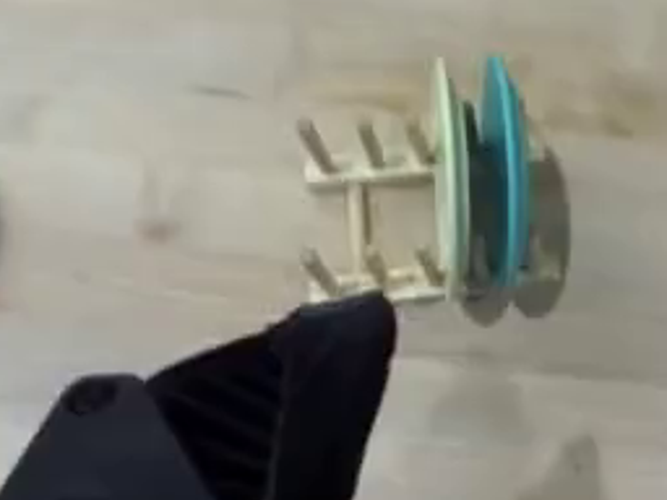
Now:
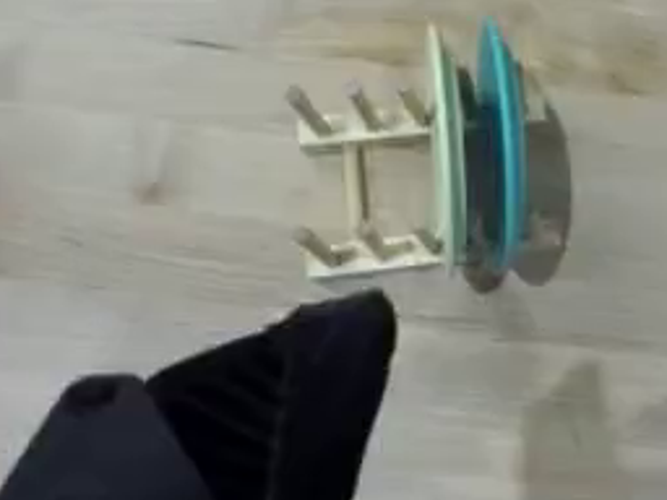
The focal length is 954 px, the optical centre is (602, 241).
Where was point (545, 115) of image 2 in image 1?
[545, 157]
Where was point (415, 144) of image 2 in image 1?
[418, 184]
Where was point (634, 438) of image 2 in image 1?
[632, 469]
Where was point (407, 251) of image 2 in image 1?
[409, 283]
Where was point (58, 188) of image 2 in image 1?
[70, 228]
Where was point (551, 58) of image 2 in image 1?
[550, 107]
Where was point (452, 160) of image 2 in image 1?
[457, 184]
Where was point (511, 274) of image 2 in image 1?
[512, 307]
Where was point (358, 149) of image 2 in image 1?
[362, 188]
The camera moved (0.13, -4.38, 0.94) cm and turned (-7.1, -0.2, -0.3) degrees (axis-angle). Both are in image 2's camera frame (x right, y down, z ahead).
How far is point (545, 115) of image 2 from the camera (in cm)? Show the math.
Match in image 1: (545, 157)
Lens distortion: small
With the camera's turn undone = (545, 157) rotated by (7.1, 0.2, 0.3) degrees = (548, 36)
Parallax in y = 36 - 115 = -79 px
Pixels from centre = 36 - 241 = -205 px
Depth = (focal length × move down - pixels from centre × move ahead) / parallax = (954 × (-4.38) - (-205) × 0.94) / (-79) = (-4178.52 - (-192.7)) / (-79) = -3985.82 / (-79) = 50.5 cm
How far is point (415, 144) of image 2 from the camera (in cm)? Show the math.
Match in image 1: (418, 184)
Lens distortion: small
With the camera's turn undone = (418, 184) rotated by (7.1, 0.2, 0.3) degrees = (419, 63)
Parallax in y = 63 - 144 = -81 px
Pixels from centre = 63 - 241 = -178 px
Depth = (focal length × move down - pixels from centre × move ahead) / parallax = (954 × (-4.38) - (-178) × 0.94) / (-81) = (-4178.52 - (-167.32)) / (-81) = -4011.2 / (-81) = 49.5 cm
